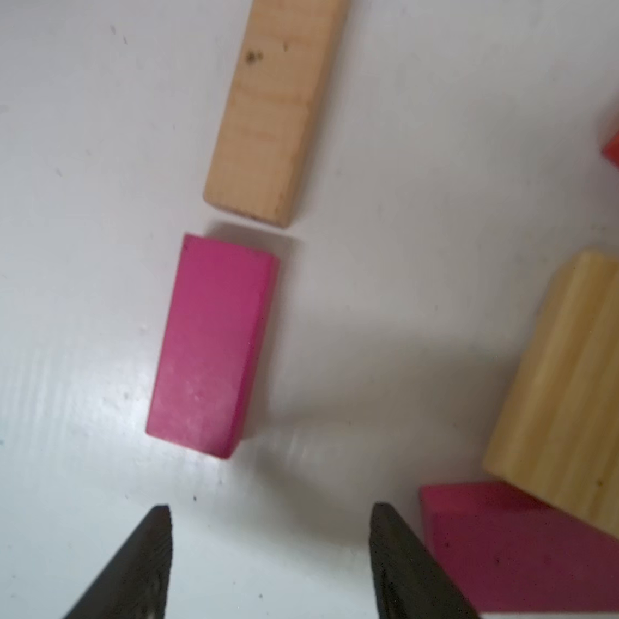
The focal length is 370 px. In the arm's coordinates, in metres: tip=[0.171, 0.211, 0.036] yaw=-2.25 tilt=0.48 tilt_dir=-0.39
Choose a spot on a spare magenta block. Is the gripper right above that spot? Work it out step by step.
Spare magenta block: pixel (527, 559)
Where the gripper would land: (280, 473)
Error right in the picture ≈ 0.070 m
Error up in the picture ≈ -0.008 m
Picture right, in the arm's axes = (cos(yaw), sin(yaw)) = (cos(-2.25), sin(-2.25)) = (-0.628, -0.778)
Picture up, in the arm's axes = (-sin(yaw), cos(yaw)) = (0.778, -0.628)
Move = error right × picture right + error up × picture up = 0.070 × (-0.628, -0.778) + (-0.008) × (0.778, -0.628) = (-0.050, -0.049) m
Goal = tip + move = (0.171, 0.211) + (-0.050, -0.049) = (0.121, 0.162) m
Length of the move = √((-0.050)² + (-0.049)²) = 0.070 m
Lined up (within 0.02 m)? 0.070 ≥ 0.02, so no
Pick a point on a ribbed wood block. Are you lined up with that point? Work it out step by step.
Ribbed wood block: pixel (595, 384)
Where the gripper would land: (280, 473)
Error right in the picture ≈ 0.081 m
Error up in the picture ≈ 0.037 m
Picture right, in the arm's axes = (cos(yaw), sin(yaw)) = (cos(-2.25), sin(-2.25)) = (-0.628, -0.778)
Picture up, in the arm's axes = (-sin(yaw), cos(yaw)) = (0.778, -0.628)
Move = error right × picture right + error up × picture up = 0.081 × (-0.628, -0.778) + 0.037 × (0.778, -0.628) = (-0.022, -0.086) m
Goal = tip + move = (0.171, 0.211) + (-0.022, -0.086) = (0.149, 0.125) m
Length of the move = √((-0.022)² + (-0.086)²) = 0.089 m
Lined up (within 0.02 m)? 0.089 ≥ 0.02, so no
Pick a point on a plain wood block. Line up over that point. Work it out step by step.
Plain wood block: pixel (273, 108)
Where the gripper would land: (280, 473)
Error right in the picture ≈ -0.001 m
Error up in the picture ≈ 0.110 m
Picture right, in the arm's axes = (cos(yaw), sin(yaw)) = (cos(-2.25), sin(-2.25)) = (-0.628, -0.778)
Picture up, in the arm's axes = (-sin(yaw), cos(yaw)) = (0.778, -0.628)
Move = error right × picture right + error up × picture up = -0.001 × (-0.628, -0.778) + 0.110 × (0.778, -0.628) = (0.086, -0.068) m
Goal = tip + move = (0.171, 0.211) + (0.086, -0.068) = (0.257, 0.143) m
Length of the move = √(0.086² + (-0.068)²) = 0.110 m
Lined up before moving (within 0.02 m)? 0.110 ≥ 0.02, so no
